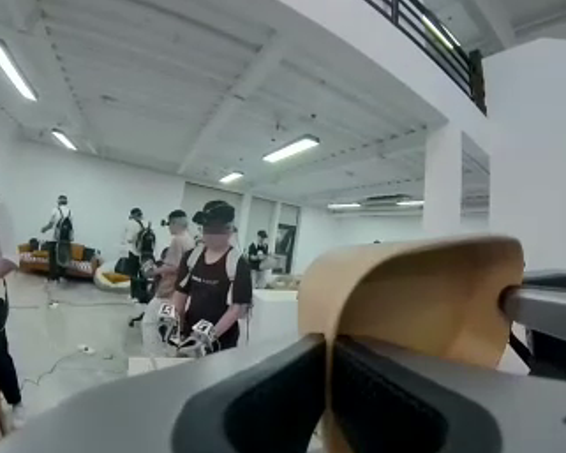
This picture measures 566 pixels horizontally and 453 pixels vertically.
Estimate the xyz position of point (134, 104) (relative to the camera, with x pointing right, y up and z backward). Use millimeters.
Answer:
(-1925, 1504, -3056)

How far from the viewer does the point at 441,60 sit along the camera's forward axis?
226.2 cm

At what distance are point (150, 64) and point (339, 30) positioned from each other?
72.19 inches

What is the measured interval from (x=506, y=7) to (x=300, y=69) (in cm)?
481.4

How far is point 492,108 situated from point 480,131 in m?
0.476

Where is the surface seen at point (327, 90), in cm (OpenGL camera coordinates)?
(37.7, 124.5, -222.8)

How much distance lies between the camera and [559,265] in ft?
5.087

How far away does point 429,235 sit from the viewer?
1.940 m

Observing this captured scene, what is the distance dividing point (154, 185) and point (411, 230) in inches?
221.91

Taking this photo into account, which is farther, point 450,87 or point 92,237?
point 92,237

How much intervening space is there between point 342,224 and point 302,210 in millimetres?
1055

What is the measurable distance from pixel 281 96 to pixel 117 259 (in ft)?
16.203

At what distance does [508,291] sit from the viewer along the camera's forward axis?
0.457 feet

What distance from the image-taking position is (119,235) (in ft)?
17.499

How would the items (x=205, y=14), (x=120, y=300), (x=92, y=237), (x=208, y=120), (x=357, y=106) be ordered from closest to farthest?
(x=205, y=14), (x=357, y=106), (x=208, y=120), (x=120, y=300), (x=92, y=237)

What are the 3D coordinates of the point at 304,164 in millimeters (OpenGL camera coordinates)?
(358, 1088, -4584)

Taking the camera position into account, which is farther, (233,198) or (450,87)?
(233,198)

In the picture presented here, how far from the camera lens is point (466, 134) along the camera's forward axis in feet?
6.591

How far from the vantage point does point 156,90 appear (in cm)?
266.7

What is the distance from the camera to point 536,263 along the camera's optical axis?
174.6 centimetres

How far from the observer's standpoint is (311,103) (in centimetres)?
251.6

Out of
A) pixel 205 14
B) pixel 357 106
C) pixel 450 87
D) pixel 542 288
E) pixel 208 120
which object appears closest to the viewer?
pixel 542 288

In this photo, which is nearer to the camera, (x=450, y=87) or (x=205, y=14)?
(x=205, y=14)
